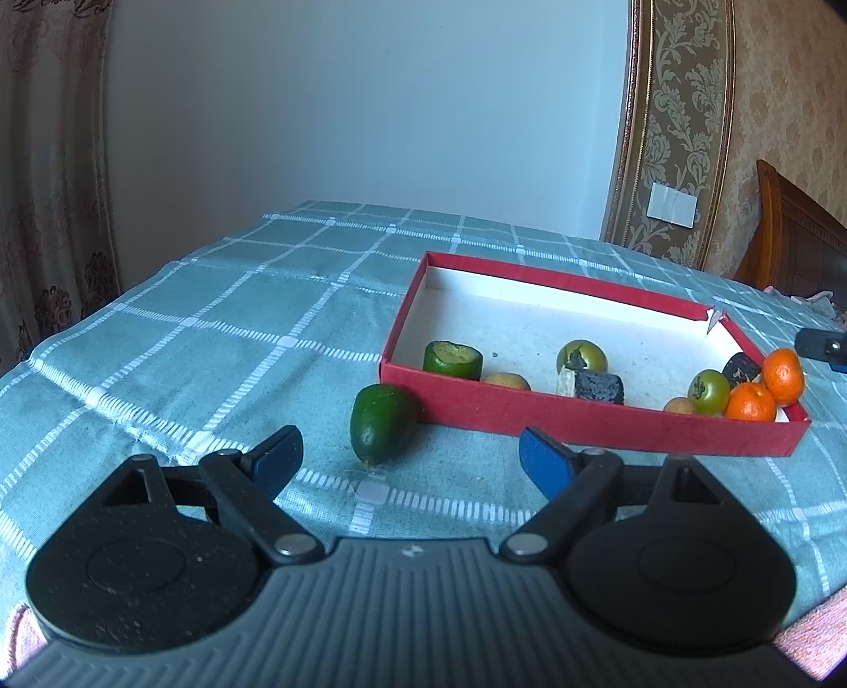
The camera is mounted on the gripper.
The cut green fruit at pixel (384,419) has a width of 3.0 centimeters.
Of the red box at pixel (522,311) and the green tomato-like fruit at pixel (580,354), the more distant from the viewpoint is the red box.
